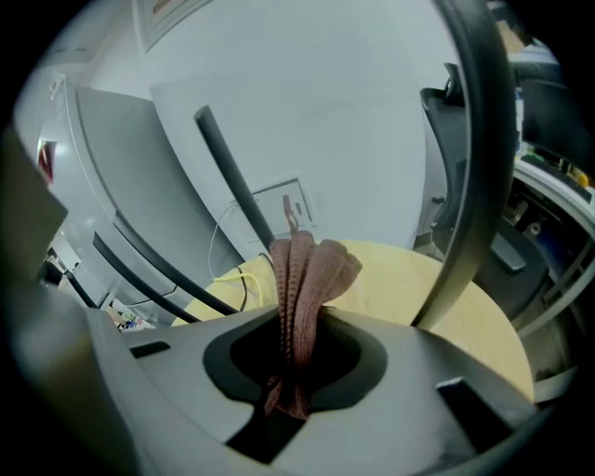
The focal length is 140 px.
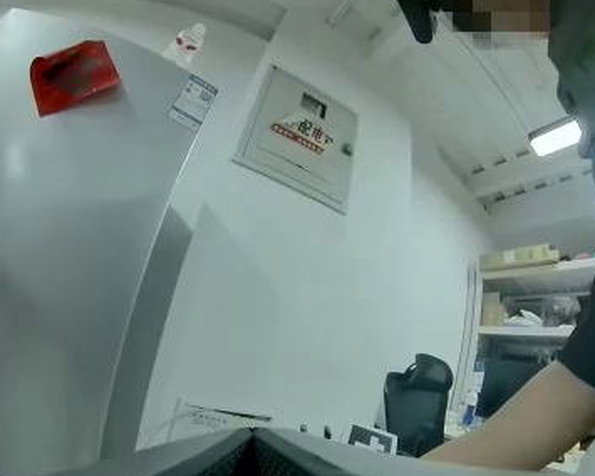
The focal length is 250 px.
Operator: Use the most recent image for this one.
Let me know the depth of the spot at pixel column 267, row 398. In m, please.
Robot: 0.685
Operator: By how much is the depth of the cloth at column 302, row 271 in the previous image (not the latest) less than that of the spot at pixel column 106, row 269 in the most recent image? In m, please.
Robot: 0.223
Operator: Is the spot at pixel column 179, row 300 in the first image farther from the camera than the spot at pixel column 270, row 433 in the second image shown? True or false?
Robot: true
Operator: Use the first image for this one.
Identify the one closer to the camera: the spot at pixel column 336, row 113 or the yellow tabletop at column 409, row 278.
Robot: yellow tabletop at column 409, row 278
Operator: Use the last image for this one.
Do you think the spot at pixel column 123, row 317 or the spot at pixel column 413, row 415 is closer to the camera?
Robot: spot at pixel column 123, row 317
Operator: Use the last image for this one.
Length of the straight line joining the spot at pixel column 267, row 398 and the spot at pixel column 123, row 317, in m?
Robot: 0.563
